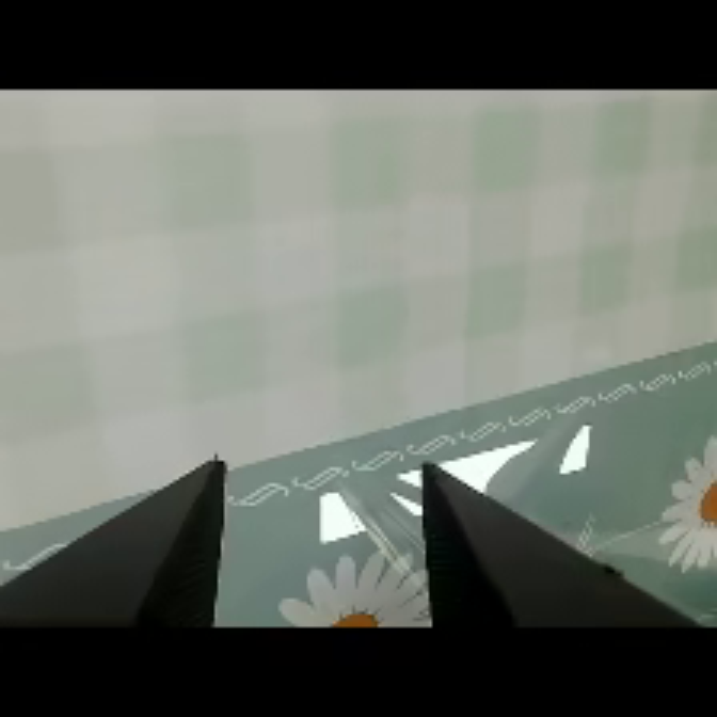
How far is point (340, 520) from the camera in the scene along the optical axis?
0.417 metres

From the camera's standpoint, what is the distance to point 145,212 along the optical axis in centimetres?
31.8

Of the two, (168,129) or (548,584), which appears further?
(168,129)

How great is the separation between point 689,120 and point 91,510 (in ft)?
1.259

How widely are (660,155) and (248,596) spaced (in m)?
0.335

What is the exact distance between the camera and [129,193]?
0.312 metres

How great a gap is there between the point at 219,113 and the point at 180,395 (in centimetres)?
12.4

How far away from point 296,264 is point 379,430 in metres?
0.106

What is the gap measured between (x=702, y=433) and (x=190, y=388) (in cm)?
37.3

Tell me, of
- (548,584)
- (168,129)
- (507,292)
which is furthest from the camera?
(507,292)

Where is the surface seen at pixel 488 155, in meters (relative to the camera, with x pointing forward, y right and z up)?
(0.383, 0.077, 0.108)

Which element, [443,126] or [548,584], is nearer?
[548,584]

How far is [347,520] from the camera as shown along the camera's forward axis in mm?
419

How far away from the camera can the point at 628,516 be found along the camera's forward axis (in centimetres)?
53.0

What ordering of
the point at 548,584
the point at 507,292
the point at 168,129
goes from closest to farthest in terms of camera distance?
the point at 548,584 < the point at 168,129 < the point at 507,292

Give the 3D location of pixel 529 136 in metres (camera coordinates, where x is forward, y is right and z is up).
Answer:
(0.391, 0.099, 0.119)

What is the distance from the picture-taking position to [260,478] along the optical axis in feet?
1.266

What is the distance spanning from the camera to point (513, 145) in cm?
38.8

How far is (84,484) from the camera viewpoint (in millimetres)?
345

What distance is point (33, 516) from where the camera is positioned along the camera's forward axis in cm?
33.9

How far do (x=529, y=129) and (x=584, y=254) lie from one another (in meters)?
0.083

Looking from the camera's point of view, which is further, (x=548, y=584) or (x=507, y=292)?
(x=507, y=292)

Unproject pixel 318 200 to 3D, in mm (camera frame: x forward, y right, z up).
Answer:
(350, -7, 78)
